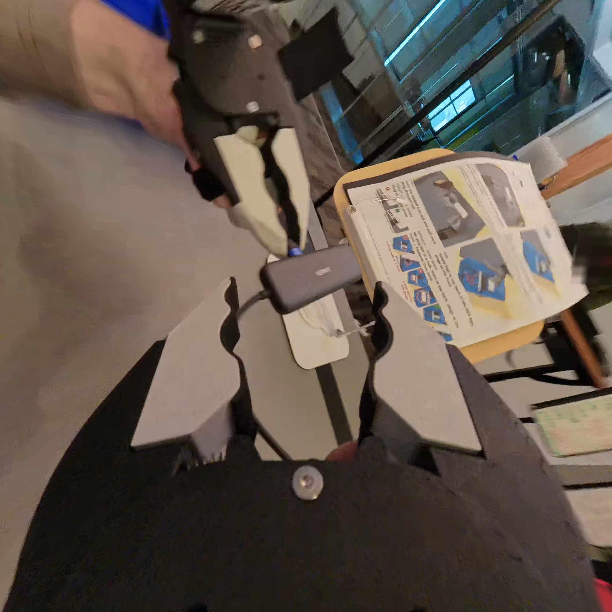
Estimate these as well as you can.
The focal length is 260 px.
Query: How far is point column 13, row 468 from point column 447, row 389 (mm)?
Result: Around 303 millimetres, point to point.
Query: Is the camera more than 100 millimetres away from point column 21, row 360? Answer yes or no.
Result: Yes
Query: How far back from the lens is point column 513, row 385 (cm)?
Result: Its depth is about 353.1 centimetres.
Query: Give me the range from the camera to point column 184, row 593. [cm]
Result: It's about 3.7 centimetres away.
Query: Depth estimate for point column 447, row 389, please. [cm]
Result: About 7.3 centimetres.
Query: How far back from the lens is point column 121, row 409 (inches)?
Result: Depth: 2.6 inches.
